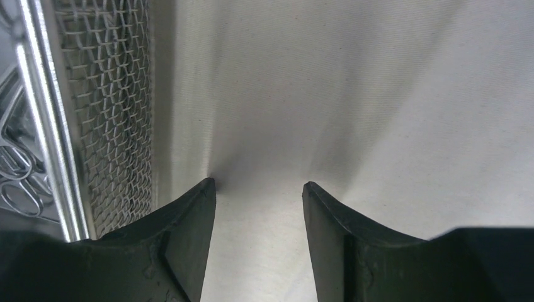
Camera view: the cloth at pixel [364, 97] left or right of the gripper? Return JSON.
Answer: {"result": "right"}
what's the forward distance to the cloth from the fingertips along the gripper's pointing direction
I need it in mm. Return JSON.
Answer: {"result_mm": 21}
